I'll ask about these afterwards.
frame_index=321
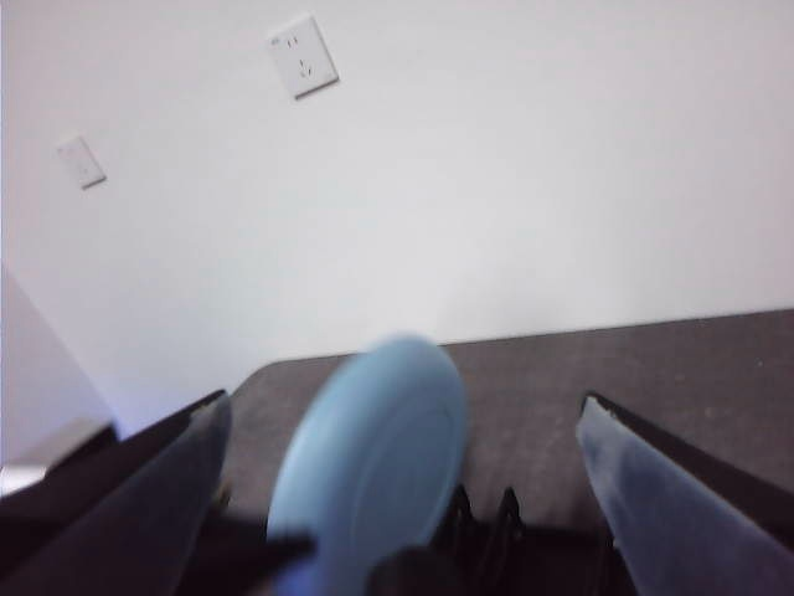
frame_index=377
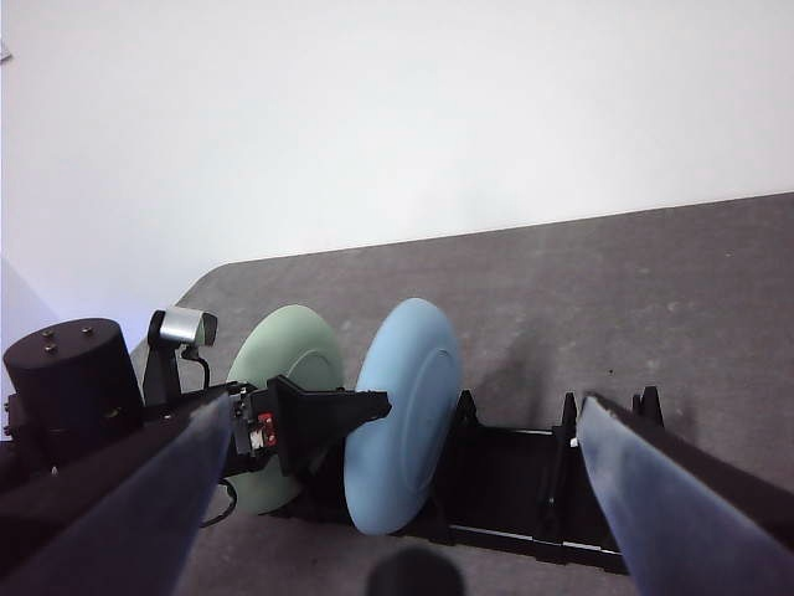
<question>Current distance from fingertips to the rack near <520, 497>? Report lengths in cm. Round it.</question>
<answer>40</answer>
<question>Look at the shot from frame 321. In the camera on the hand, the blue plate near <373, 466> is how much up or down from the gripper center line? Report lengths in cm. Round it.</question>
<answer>down 11</answer>
